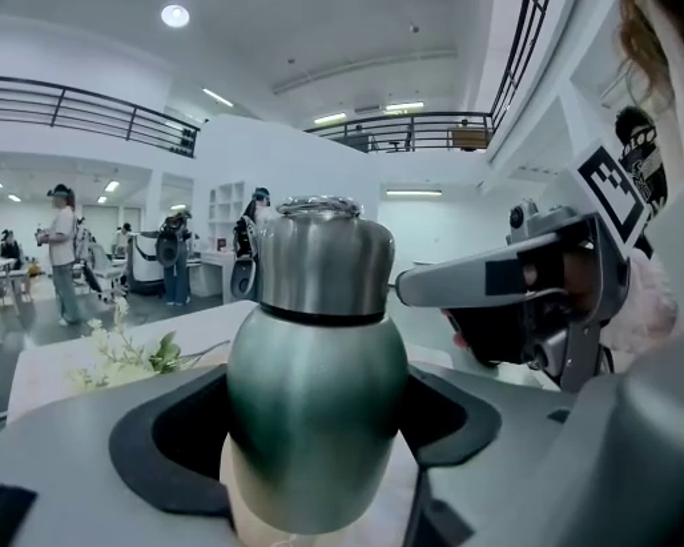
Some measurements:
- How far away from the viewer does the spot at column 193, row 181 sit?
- About 3.6 m from the camera.
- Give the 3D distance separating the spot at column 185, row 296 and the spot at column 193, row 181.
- About 3.0 m.
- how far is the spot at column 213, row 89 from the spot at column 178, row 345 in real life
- That's roughly 6.6 m.
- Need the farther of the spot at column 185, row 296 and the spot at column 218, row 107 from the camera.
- The spot at column 218, row 107, it's more distant.
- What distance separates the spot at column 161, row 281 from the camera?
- 2.6 m, roughly.
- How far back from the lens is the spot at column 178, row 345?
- I'd say 0.3 m.
